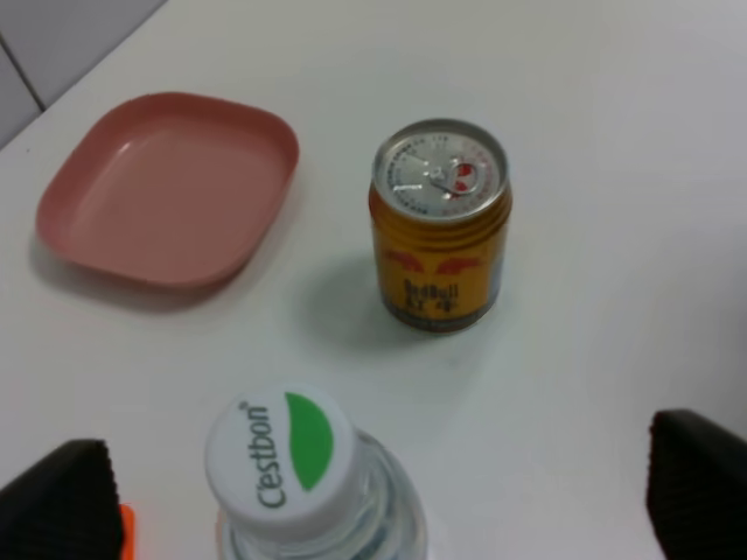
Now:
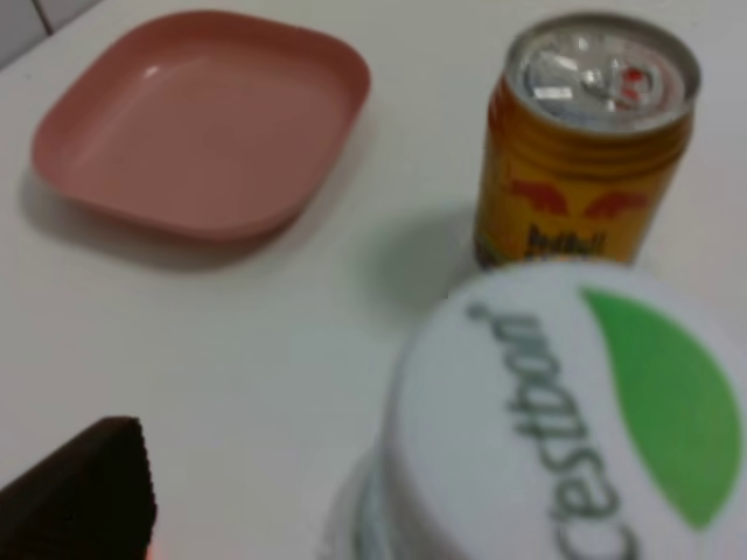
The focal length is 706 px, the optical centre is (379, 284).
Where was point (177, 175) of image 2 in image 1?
[152, 235]
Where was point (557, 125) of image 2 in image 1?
[406, 215]
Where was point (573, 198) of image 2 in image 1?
[426, 263]
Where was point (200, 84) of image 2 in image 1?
[169, 150]
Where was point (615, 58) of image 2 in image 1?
[454, 157]
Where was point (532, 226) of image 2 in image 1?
[406, 280]
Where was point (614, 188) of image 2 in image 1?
[453, 255]
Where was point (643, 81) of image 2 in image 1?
[472, 174]
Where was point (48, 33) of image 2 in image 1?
[41, 109]
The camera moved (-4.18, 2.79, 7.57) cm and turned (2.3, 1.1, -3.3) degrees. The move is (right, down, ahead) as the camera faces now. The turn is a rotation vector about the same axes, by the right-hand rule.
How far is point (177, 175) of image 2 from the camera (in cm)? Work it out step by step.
Match in image 1: (152, 235)
Lens distortion: small
With the camera's turn undone = (152, 235) rotated by (-2.3, -1.1, 3.3) degrees = (140, 250)
Shift in y = 250 - 175 = 75 px
Pixels from centre = 250 - 284 = -34 px
Depth = (focal length · move down - pixels from centre · move ahead) / shift = (706 · 2.79 - (-34) · 7.57) / 75 = (1969.74 - (-257.38)) / 75 = 2227.12 / 75 = 29.7 cm
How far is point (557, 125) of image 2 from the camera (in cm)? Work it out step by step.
Match in image 1: (406, 215)
Lens distortion: small
With the camera's turn undone = (406, 215) rotated by (-2.3, -1.1, 3.3) degrees = (395, 245)
Shift in x = 395 - 557 = -162 px
Pixels from centre = 395 - 379 = 16 px
Depth = (focal length · move right - pixels from centre · move ahead) / shift = (706 · (-4.18) - 16 · 7.57) / (-162) = (-2951.08 - 121.12) / (-162) = -3072.2 / (-162) = 19.0 cm
